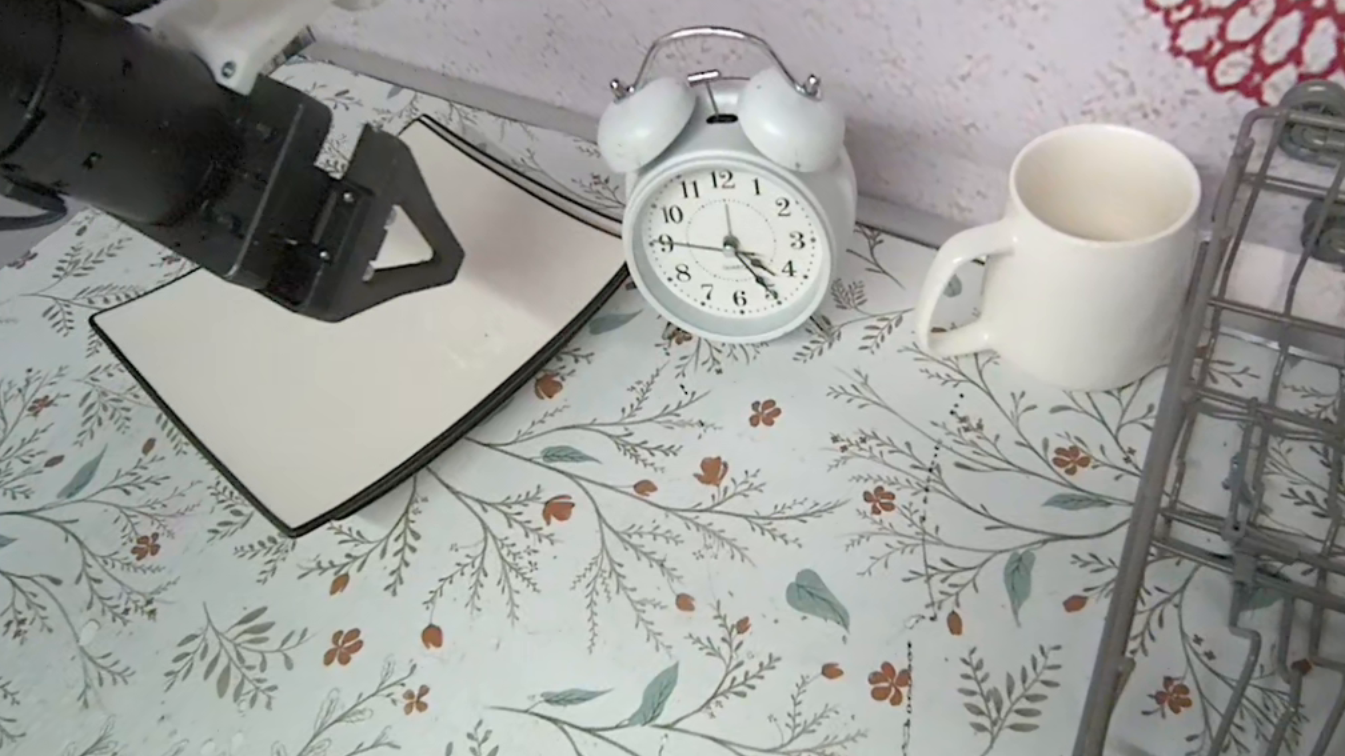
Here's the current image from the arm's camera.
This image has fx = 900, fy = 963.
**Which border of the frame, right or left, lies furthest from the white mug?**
left

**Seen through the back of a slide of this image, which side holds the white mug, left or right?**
left

